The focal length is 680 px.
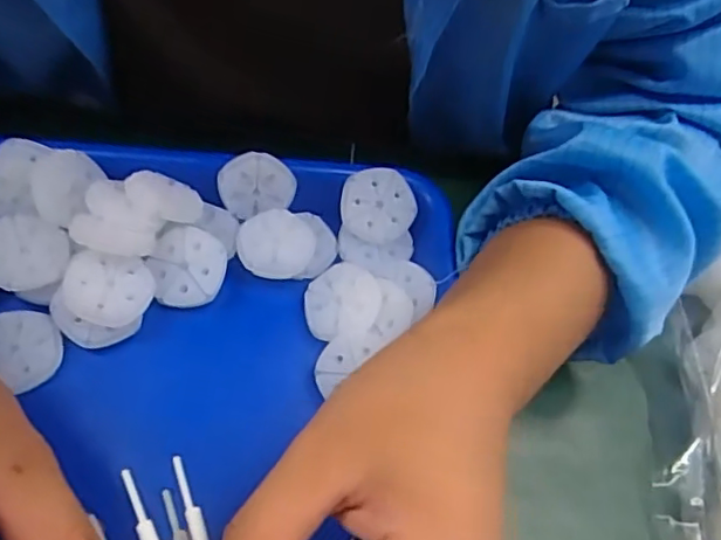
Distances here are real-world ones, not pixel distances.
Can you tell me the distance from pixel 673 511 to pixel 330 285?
186 mm

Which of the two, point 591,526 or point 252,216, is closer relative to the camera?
point 591,526

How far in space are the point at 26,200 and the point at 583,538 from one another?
30.4cm

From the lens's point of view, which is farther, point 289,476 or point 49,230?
point 49,230

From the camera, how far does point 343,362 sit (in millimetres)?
307

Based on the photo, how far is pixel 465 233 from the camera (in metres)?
0.33

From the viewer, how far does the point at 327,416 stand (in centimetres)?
22.4

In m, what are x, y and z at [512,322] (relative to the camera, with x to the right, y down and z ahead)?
(0.057, 0.019, 0.254)

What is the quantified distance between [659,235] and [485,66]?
107 millimetres

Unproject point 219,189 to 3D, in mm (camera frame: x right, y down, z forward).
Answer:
(-71, -41, 342)

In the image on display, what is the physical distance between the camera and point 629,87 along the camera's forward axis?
0.32 m

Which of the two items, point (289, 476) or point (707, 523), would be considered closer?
point (289, 476)

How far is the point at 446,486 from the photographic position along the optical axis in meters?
0.21

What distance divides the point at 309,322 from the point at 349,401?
103 mm

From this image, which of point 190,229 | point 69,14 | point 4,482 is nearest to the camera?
point 4,482

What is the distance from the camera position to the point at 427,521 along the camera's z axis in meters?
0.20

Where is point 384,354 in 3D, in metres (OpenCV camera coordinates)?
(0.009, 0.030, 0.242)

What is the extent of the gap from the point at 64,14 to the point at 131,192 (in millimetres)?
81

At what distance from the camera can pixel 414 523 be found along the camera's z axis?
7.70 inches

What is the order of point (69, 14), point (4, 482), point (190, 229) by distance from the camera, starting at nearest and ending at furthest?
point (4, 482) → point (69, 14) → point (190, 229)

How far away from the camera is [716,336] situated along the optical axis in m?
0.33

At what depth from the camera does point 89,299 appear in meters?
0.30

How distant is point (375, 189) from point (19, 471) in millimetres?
206
